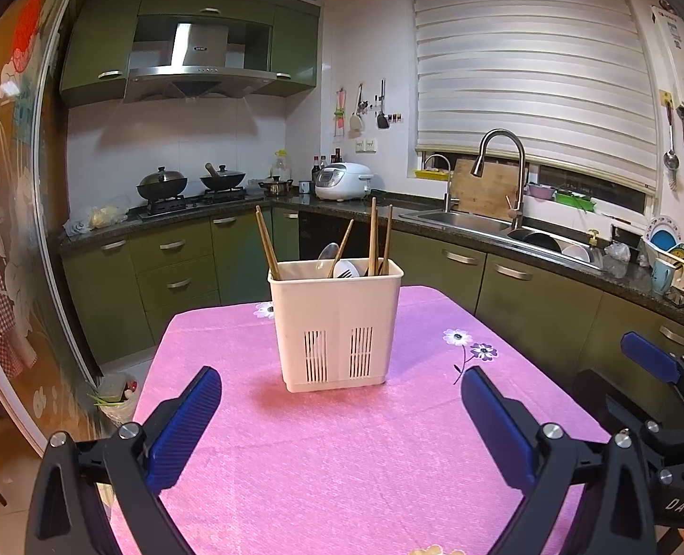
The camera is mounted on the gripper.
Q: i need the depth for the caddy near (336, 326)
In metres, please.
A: 0.32 metres
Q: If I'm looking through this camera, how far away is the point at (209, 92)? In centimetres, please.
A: 156 centimetres
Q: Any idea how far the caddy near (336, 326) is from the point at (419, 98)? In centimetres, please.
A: 171 centimetres
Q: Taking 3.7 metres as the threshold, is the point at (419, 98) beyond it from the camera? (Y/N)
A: N
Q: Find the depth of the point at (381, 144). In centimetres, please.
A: 171 centimetres
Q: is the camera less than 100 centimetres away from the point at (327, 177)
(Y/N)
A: N
